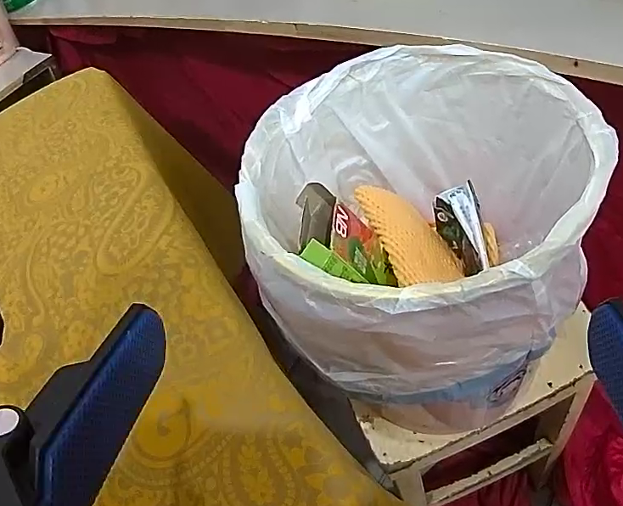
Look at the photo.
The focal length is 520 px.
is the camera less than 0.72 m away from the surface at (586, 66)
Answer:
yes
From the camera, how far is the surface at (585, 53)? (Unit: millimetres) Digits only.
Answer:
347
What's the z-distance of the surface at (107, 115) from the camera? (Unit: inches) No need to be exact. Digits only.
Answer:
20
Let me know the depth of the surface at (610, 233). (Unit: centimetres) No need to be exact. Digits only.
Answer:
56
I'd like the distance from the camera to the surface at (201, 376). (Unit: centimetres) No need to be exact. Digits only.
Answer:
28
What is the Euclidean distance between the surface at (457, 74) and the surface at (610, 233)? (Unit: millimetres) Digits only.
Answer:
311
